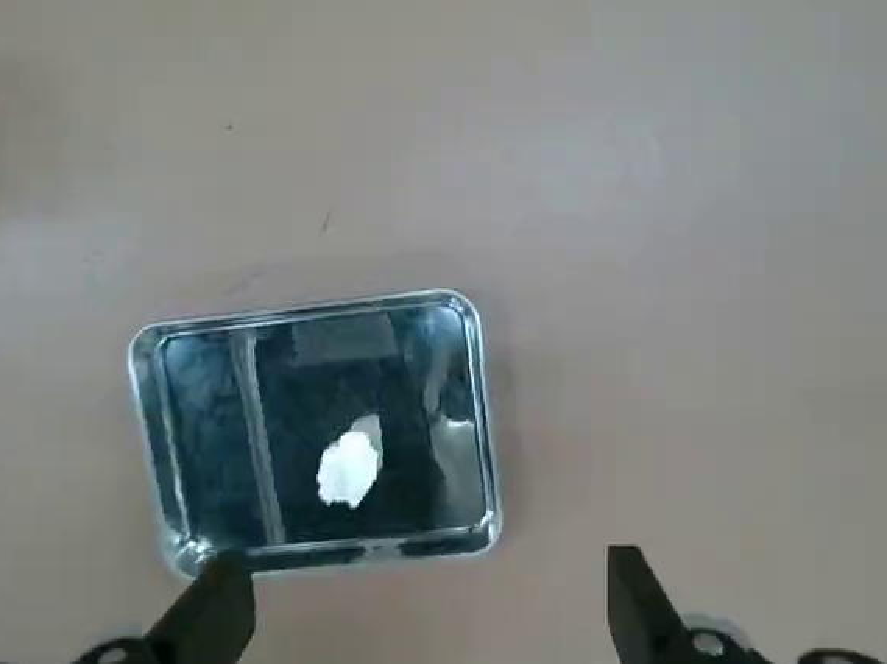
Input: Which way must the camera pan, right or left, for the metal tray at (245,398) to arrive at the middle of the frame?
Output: left
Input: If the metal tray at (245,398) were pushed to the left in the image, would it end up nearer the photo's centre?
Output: no
